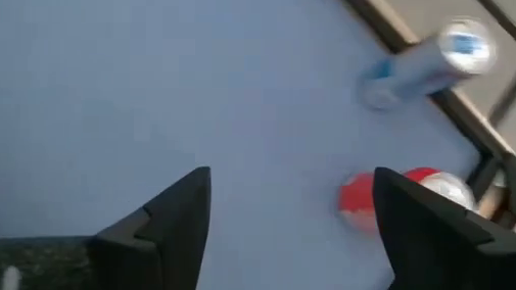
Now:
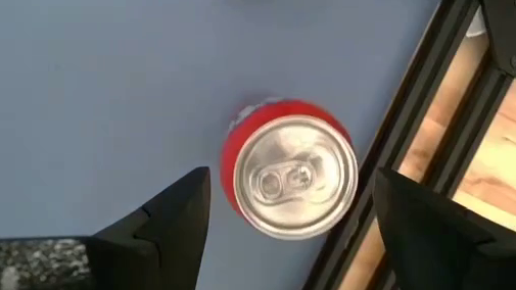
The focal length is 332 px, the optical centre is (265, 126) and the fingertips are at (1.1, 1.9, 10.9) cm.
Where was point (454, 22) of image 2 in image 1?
[487, 174]
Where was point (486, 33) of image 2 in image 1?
[505, 187]
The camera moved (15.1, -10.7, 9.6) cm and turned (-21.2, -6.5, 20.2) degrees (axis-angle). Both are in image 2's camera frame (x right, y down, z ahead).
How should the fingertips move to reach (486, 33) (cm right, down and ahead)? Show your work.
Match in image 1: (505, 187)
Lens distortion: small
With the camera's turn undone = (505, 187) rotated by (21.2, 6.5, -20.2) degrees = (567, -44)
Shift in x = 567 - 486 = 81 px
Pixels from centre = 567 - 265 = 302 px
Depth = (focal length * move right - pixels from centre * move ahead) / shift = (332 * 15.1 - 302 * 9.6) / 81 = (5013.2 - 2899.2) / 81 = 2114 / 81 = 26.1 cm
Right of the camera: about 17.6 cm
Down from the camera: about -7.4 cm
Offset = (right, down, depth) - fingertips = (17.6, -7.4, 26.1) - (1.1, 1.9, 10.9) = (16.5, -9.3, 15.2) cm
If I closed now, would that point be between the fingertips? no
